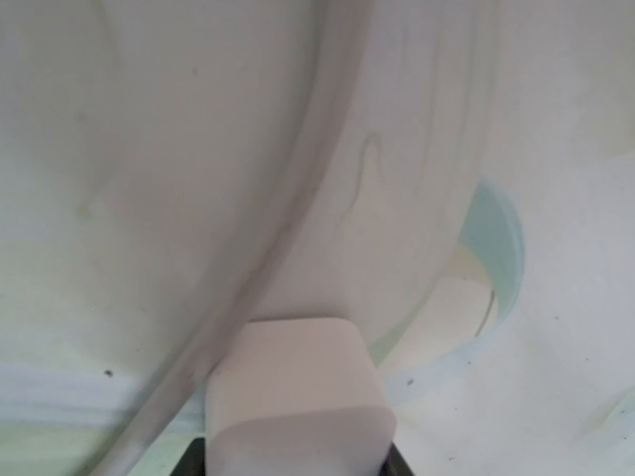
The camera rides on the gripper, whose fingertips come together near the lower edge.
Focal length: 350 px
* **depth at the power strip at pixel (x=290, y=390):** 3in.
